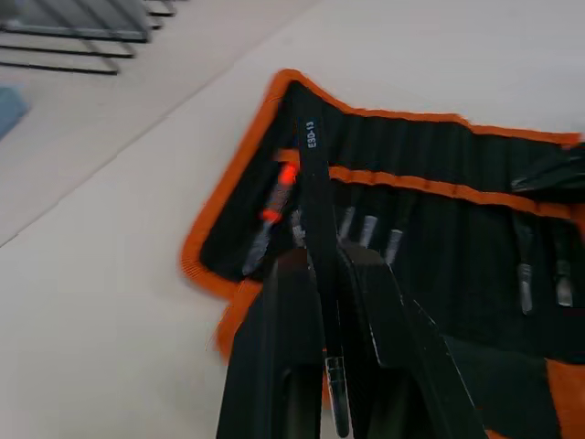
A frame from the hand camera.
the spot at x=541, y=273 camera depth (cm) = 18.0
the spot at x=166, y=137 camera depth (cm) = 27.5
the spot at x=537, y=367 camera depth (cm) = 15.4
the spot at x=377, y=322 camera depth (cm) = 6.3
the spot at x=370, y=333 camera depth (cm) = 6.2
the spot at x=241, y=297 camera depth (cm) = 16.5
